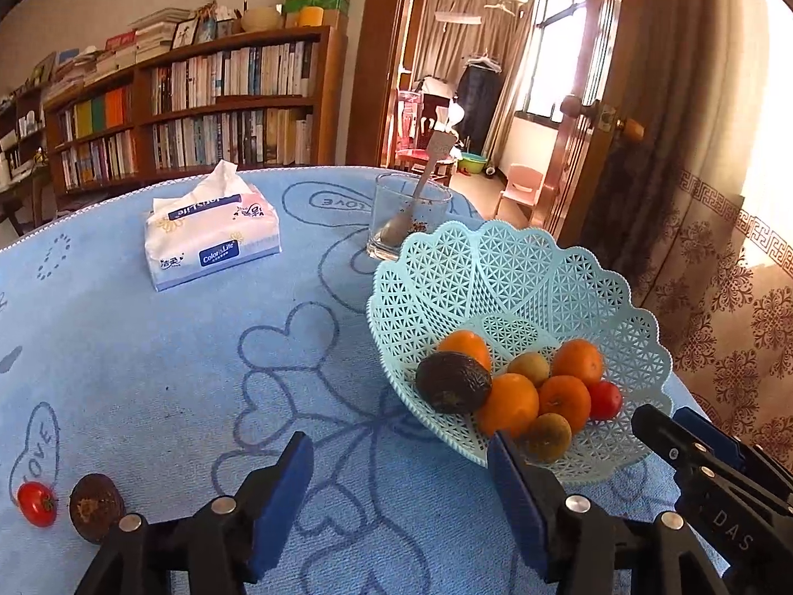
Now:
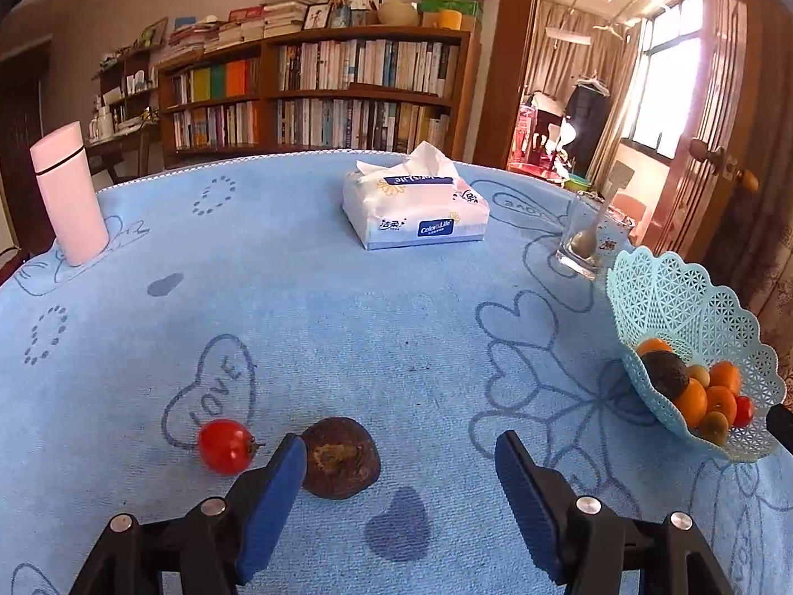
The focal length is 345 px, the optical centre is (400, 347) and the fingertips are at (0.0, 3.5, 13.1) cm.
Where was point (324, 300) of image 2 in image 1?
[109, 355]
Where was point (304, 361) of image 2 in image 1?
[90, 419]
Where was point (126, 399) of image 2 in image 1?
out of view
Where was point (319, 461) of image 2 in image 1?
[81, 512]
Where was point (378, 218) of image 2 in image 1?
[156, 259]
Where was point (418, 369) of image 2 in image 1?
[172, 415]
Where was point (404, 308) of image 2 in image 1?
[171, 350]
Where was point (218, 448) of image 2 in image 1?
[30, 508]
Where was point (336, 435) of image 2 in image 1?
[88, 490]
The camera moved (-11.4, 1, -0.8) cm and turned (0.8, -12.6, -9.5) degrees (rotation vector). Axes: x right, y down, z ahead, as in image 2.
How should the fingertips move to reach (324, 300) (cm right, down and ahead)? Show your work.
In image 1: (109, 355)
Lens distortion: too large to triangulate
Depth ≈ 23.9 cm
Right of the camera = (x - centre x) × depth / focal length = (324 - 400) × 23.9 / 345 = -5.3 cm
Down from the camera = (y - centre y) × depth / focal length = (300 - 347) × 23.9 / 345 = -3.3 cm
Offset = (right, down, depth) - fingertips = (-5.3, -3.3, 23.9) - (0.0, 3.5, 13.1) = (-5.3, -6.8, 10.8) cm
Between the fingers? no
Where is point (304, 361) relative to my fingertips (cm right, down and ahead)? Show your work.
In image 1: (90, 419)
Lens distortion: too large to triangulate
Depth ≈ 20.3 cm
Right of the camera ≈ -5.8 cm
Down from the camera ≈ 0.8 cm
Offset = (right, down, depth) - fingertips = (-5.8, 0.8, 20.3) - (0.0, 3.5, 13.1) = (-5.8, -2.7, 7.2) cm
Between the fingers? no
